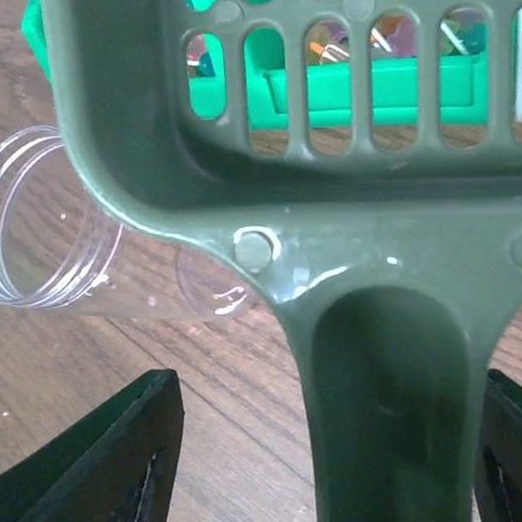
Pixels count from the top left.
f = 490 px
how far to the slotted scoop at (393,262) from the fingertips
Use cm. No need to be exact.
4 centimeters.

